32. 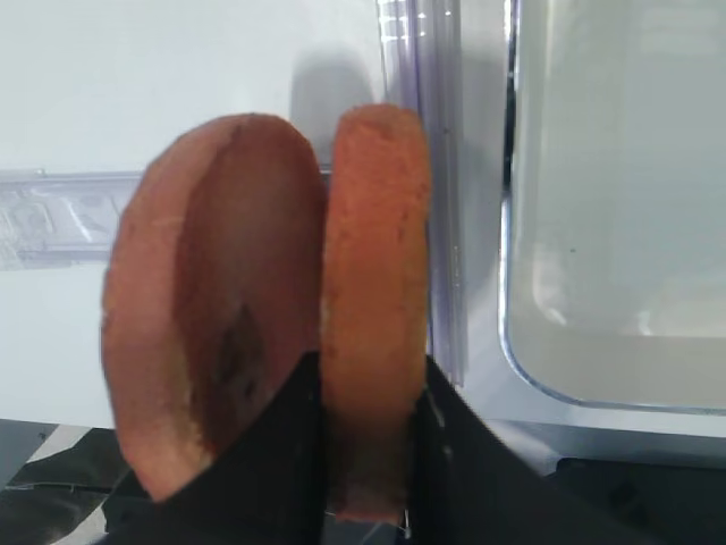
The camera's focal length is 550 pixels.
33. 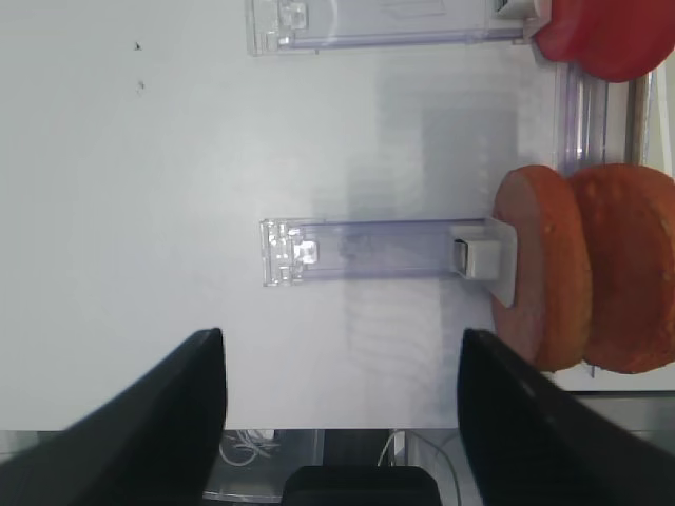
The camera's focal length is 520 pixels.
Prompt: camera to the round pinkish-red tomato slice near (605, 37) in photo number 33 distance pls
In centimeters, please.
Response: 22.7

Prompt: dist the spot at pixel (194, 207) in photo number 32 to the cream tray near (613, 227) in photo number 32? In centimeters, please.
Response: 12.7

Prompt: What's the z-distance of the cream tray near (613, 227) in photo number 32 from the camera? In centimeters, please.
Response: 17.1

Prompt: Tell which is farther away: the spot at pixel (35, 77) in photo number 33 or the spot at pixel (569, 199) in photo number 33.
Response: spot at pixel (35, 77) in photo number 33

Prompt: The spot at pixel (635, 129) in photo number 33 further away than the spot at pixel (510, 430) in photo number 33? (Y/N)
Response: Y

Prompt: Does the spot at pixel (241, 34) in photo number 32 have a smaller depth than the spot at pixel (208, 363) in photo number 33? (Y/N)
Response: N

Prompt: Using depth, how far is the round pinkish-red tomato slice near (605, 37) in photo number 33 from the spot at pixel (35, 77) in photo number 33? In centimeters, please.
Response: 29.1

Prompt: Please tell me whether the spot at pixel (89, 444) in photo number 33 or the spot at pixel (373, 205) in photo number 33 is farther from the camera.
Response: spot at pixel (373, 205) in photo number 33

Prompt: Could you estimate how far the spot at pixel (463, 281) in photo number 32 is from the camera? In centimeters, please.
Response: 18.9

